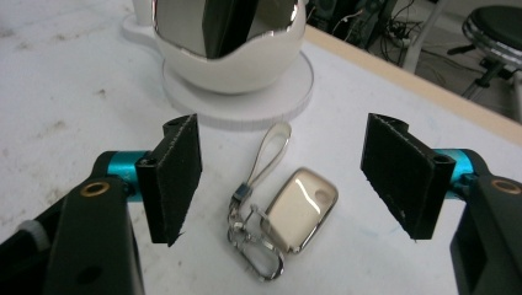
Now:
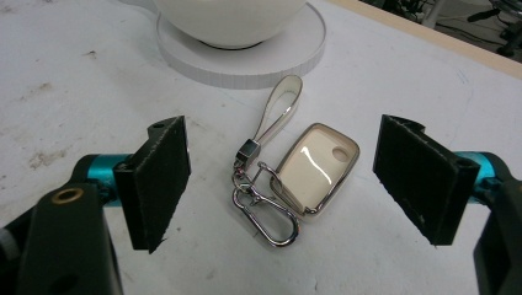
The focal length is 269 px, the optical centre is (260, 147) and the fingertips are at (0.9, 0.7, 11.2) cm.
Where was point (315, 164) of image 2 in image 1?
[300, 205]
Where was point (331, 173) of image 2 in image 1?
[313, 215]
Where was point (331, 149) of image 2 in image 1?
[314, 191]
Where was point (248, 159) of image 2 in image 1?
[242, 201]
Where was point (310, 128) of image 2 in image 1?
[297, 171]
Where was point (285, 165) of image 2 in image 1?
[273, 207]
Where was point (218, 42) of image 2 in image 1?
[218, 89]
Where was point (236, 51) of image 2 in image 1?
[234, 96]
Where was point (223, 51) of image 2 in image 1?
[222, 96]
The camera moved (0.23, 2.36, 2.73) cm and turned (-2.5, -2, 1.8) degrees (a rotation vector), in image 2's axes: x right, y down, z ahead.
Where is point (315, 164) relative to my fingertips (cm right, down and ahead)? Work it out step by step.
Match in image 1: (300, 205)
Lens distortion: small
Without the rotation = (300, 205) rotated by (2.5, 2, -1.8) degrees = (311, 192)
Shift in y = 192 − 164 = 28 px
Pixels from centre = 192 − 147 = 45 px
Depth = (focal length × move down − pixels from centre × move ahead) ÷ shift = (269 × 2.36 − 45 × 2.73) ÷ 28 = (634.84 − 122.85) ÷ 28 = 511.99 ÷ 28 = 18.3 cm
Right of the camera = (x − centre x) × depth ÷ focal length = (315 − 260) × 18.3 ÷ 269 = 3.7 cm
Down from the camera = (y − centre y) × depth ÷ focal length = (164 − 147) × 18.3 ÷ 269 = 1.2 cm
Offset = (right, down, depth) − fingertips = (3.7, 1.2, 18.3) − (0.9, 0.7, 11.2) = (2.8, 0.5, 7.1) cm
If I closed now, would that point be between the fingertips? no
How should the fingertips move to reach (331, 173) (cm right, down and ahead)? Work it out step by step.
Match in image 1: (313, 215)
Lens distortion: small
Without the rotation = (313, 215) rotated by (2.5, 2, -1.8) degrees = (324, 201)
Shift in y = 201 − 173 = 28 px
Pixels from centre = 201 − 147 = 54 px
Depth = (focal length × move down − pixels from centre × move ahead) ÷ shift = (269 × 2.36 − 54 × 2.73) ÷ 28 = (634.84 − 147.42) ÷ 28 = 487.42 ÷ 28 = 17.4 cm
Right of the camera = (x − centre x) × depth ÷ focal length = (331 − 260) × 17.4 ÷ 269 = 4.6 cm
Down from the camera = (y − centre y) × depth ÷ focal length = (173 − 147) × 17.4 ÷ 269 = 1.7 cm
Offset = (right, down, depth) − fingertips = (4.6, 1.7, 17.4) − (0.9, 0.7, 11.2) = (3.7, 1.0, 6.2) cm
If I closed now, would that point be between the fingertips? no
